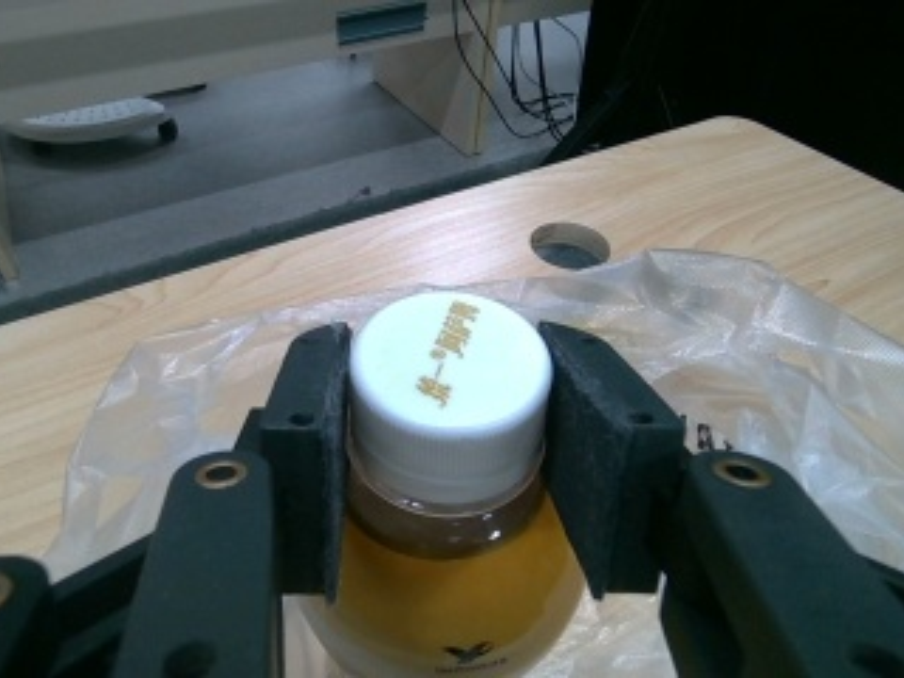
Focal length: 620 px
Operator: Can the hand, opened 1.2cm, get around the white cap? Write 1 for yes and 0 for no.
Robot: 0
